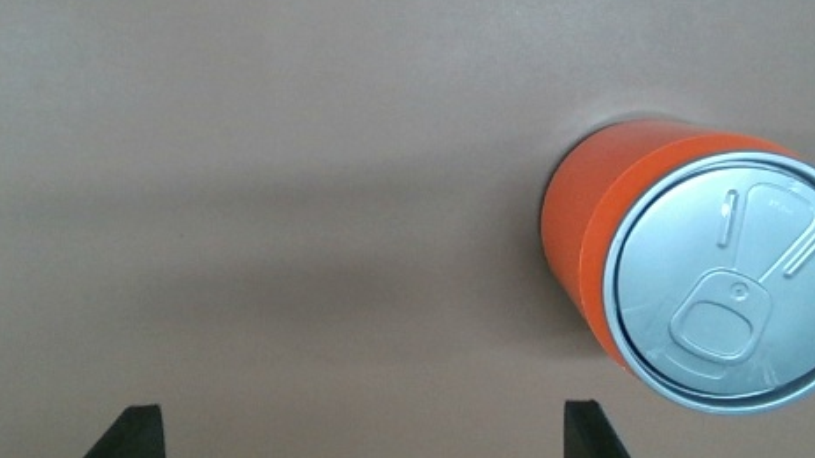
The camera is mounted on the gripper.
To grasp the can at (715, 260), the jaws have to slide right.
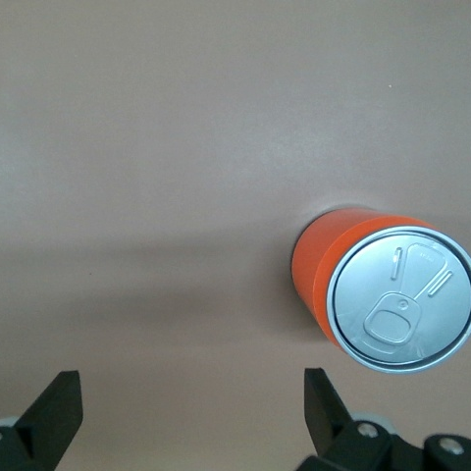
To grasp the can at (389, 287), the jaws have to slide right.
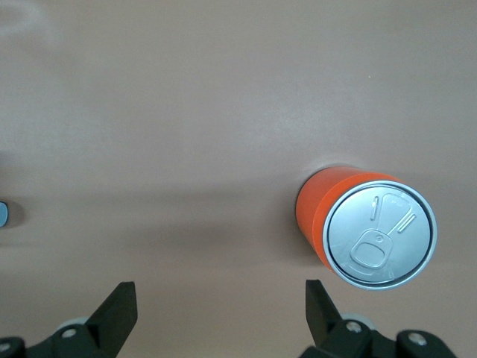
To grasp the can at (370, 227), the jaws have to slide right.
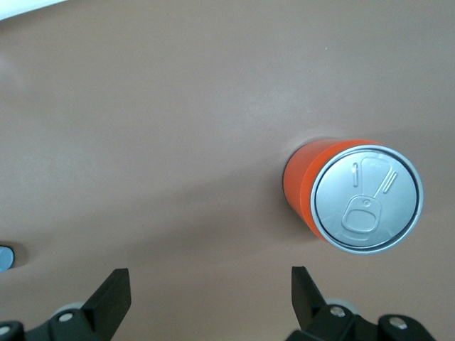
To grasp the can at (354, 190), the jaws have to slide right.
